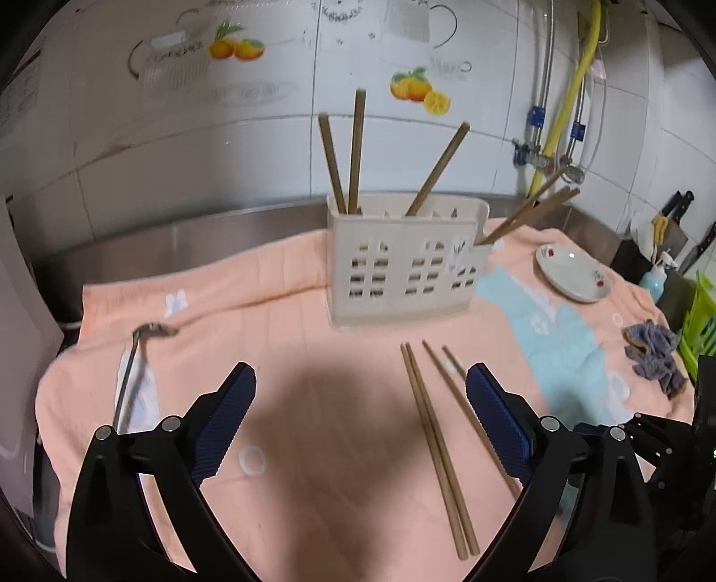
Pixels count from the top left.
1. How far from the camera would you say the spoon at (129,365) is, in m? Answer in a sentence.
The distance from the camera to the spoon at (129,365) is 0.201 meters.
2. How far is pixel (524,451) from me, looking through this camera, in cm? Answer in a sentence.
From the viewpoint of this photo, pixel (524,451) is 6.0 centimeters away.
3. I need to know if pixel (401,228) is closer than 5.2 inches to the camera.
no
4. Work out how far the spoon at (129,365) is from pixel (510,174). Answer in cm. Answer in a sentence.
The spoon at (129,365) and pixel (510,174) are 64.6 centimeters apart.
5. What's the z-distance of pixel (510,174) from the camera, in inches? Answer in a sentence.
Along the camera's viewing axis, pixel (510,174) is 17.2 inches out.
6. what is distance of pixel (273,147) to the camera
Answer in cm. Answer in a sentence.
Pixel (273,147) sits 29.0 centimeters from the camera.
